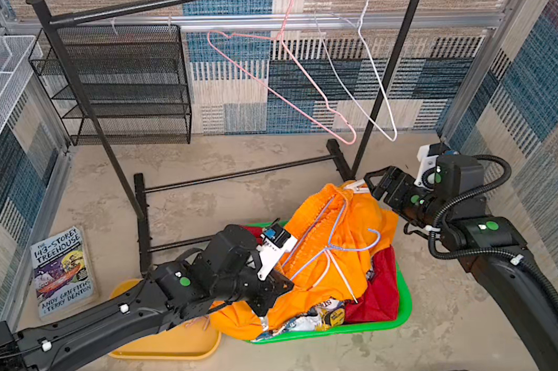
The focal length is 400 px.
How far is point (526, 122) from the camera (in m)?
0.926
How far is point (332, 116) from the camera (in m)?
1.236
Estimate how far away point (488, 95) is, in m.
1.059
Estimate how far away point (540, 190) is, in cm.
88.4
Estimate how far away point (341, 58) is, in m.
1.074
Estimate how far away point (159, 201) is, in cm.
110.1
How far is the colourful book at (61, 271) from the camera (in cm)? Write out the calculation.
Opposite edges: (32, 276), (90, 266)
Real span ≈ 14.0 cm
Apparent span = √((90 − 32)² + (276 − 266)²) = 59 px
Distance from the camera = focal length × real span ÷ apparent span = 400 × 14.0 ÷ 59 = 94.9 cm
